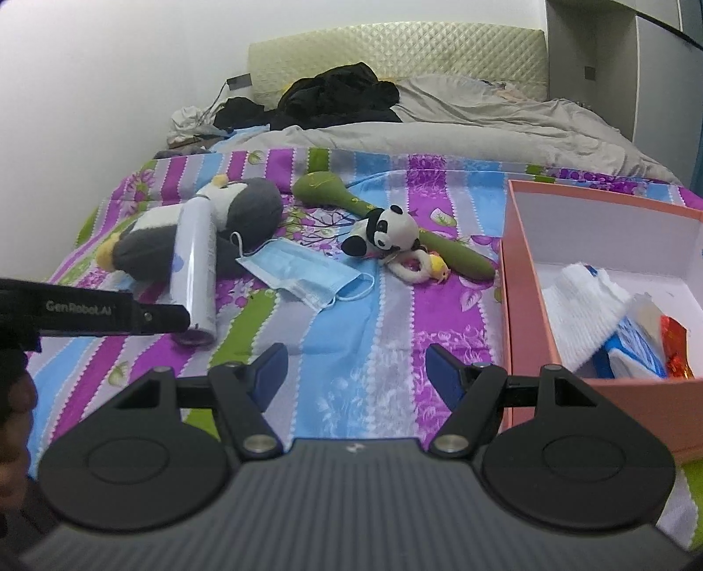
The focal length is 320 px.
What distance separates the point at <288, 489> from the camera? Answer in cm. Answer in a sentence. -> In this image, the depth of the point at <288, 489> is roughly 4.4cm.
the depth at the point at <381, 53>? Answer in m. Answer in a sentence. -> The camera is separated from the point at <381, 53> by 1.574m.
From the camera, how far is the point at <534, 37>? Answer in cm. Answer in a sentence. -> The point at <534, 37> lies at roughly 135.3cm from the camera.
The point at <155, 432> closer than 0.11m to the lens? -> yes
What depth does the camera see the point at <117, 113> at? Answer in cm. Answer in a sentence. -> The estimated depth of the point at <117, 113> from the camera is 114.0cm.
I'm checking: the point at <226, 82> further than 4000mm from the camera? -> no
